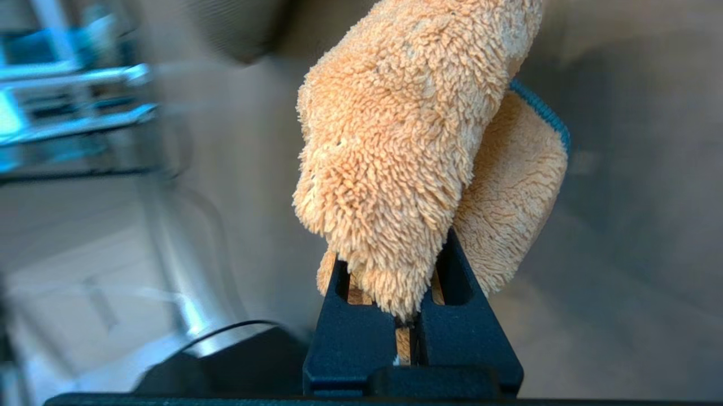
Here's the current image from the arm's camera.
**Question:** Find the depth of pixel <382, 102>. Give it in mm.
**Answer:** 86 millimeters

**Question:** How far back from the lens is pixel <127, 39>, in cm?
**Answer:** 107.1 centimeters

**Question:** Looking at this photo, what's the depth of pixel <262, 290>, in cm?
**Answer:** 73.9 centimeters

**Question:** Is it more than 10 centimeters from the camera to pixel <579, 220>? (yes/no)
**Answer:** yes

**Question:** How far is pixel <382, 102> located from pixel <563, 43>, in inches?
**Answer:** 5.4 inches

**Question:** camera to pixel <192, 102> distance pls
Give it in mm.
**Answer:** 726 millimeters

